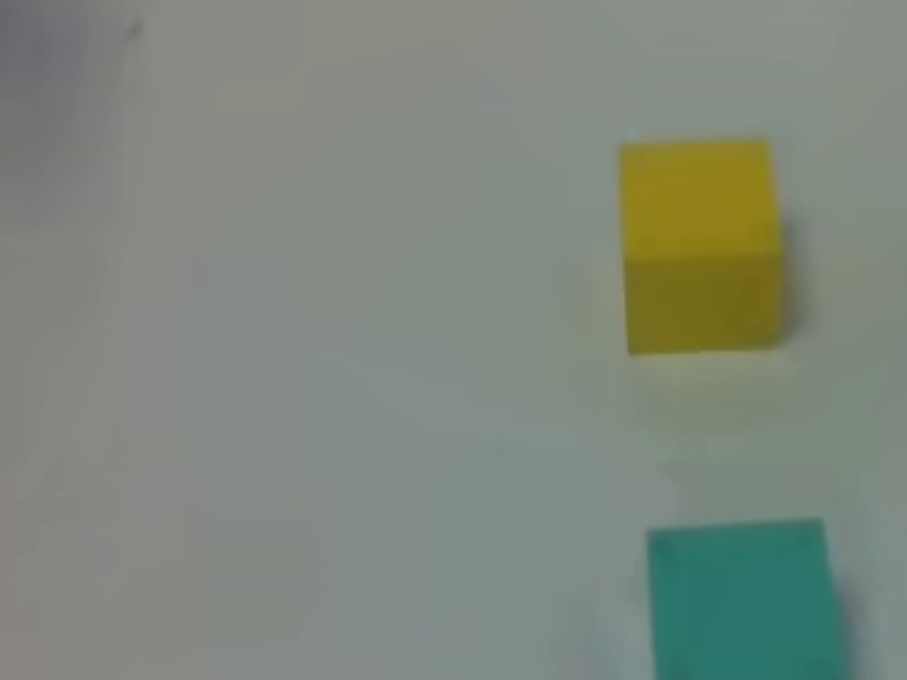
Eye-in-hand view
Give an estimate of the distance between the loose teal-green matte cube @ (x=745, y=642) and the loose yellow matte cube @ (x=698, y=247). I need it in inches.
Roughly 4.2 inches.
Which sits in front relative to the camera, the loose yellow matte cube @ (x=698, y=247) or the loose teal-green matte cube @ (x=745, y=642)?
The loose teal-green matte cube.
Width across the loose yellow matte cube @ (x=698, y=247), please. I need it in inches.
Roughly 1.5 inches.
